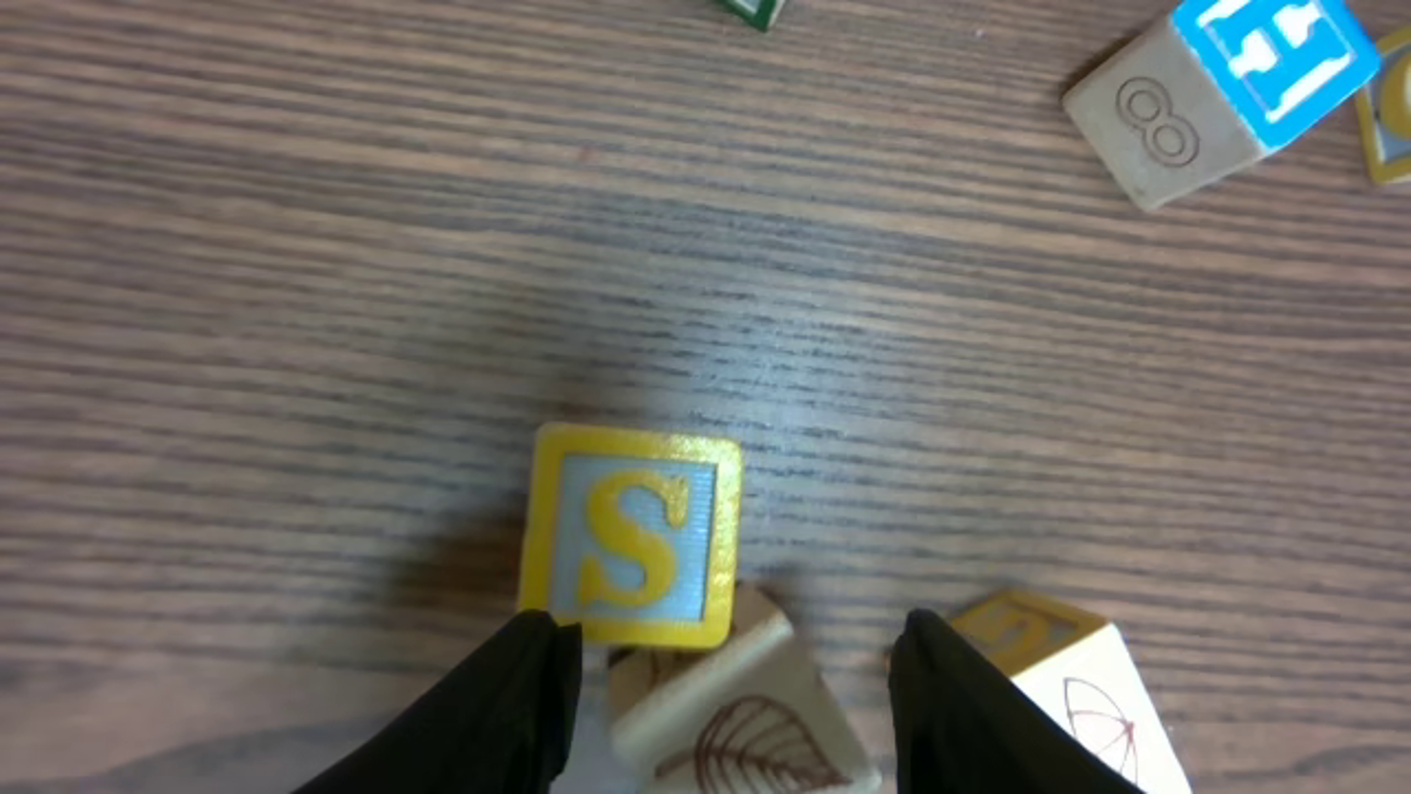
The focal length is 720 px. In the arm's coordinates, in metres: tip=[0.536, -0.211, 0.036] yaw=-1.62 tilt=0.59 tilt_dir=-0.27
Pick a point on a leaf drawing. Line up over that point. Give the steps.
Leaf drawing: pixel (733, 726)
Where the gripper would land: (698, 645)
Gap right in the image ≈ 0.005 m
Gap up in the image ≈ -0.012 m
Image right, in the arm's axes = (cos(yaw), sin(yaw)) = (cos(-1.62), sin(-1.62)) = (-0.049, -0.999)
Image up, in the arm's axes = (-sin(yaw), cos(yaw)) = (0.999, -0.049)
Move = gap right × image right + gap up × image up = 0.005 × (-0.049, -0.999) + (-0.012) × (0.999, -0.049) = (-0.012, -0.004) m
Goal = tip + move = (0.536, -0.211) + (-0.012, -0.004) = (0.524, -0.215) m
Distance to move = √((-0.012)² + (-0.004)²) = 0.013 m
Lined up already (within 0.02 m)? 0.013 < 0.02, so yes
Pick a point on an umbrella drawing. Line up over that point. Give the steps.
Umbrella drawing: pixel (1063, 689)
Where the gripper would land: (698, 645)
Gap right in the image ≈ 0.055 m
Gap up in the image ≈ -0.008 m
Image right, in the arm's axes = (cos(yaw), sin(yaw)) = (cos(-1.62), sin(-1.62)) = (-0.049, -0.999)
Image up, in the arm's axes = (-sin(yaw), cos(yaw)) = (0.999, -0.049)
Move = gap right × image right + gap up × image up = 0.055 × (-0.049, -0.999) + (-0.008) × (0.999, -0.049) = (-0.011, -0.055) m
Goal = tip + move = (0.536, -0.211) + (-0.011, -0.055) = (0.525, -0.266) m
Distance to move = √((-0.011)² + (-0.055)²) = 0.056 m
Lined up already (within 0.02 m)? 0.056 ≥ 0.02, so no
